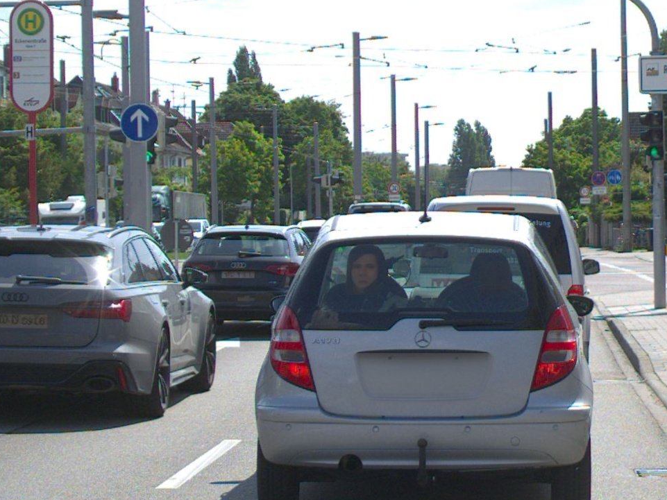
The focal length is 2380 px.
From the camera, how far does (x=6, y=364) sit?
17.3m

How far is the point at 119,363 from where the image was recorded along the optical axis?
685 inches

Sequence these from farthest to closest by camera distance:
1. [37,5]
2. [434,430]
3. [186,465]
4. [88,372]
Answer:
[37,5]
[88,372]
[186,465]
[434,430]

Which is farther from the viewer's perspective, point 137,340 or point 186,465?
point 137,340

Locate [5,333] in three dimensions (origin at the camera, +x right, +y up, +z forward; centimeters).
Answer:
(-238, -61, 1745)

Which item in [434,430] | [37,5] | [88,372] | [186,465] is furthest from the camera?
[37,5]

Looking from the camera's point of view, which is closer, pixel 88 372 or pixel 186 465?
pixel 186 465

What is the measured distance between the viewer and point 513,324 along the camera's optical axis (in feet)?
38.4

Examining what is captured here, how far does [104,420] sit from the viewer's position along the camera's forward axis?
18.3 metres

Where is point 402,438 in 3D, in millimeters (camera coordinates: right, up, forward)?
(339, -924, 11731)

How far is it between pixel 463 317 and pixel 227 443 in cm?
418

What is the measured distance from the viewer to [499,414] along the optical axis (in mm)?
11784

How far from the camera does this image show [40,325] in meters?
17.5

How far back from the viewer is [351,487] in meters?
12.1

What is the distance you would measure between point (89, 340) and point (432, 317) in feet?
18.4

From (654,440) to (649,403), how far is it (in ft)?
11.4

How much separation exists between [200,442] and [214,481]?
233cm

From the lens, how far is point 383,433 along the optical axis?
11713 mm

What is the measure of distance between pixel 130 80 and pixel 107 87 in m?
3.62

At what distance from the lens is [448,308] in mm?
12204

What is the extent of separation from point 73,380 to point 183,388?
1451 mm

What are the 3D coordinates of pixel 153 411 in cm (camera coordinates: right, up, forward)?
(-137, -121, 1811)

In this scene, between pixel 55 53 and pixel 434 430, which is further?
pixel 55 53
